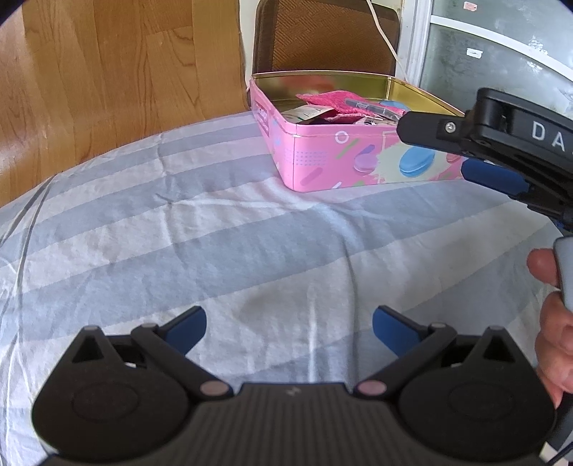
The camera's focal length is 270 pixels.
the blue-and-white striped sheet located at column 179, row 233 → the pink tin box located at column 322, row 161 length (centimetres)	14.2
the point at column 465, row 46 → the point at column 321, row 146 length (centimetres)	49.1
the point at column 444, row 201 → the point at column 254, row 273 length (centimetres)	21.6
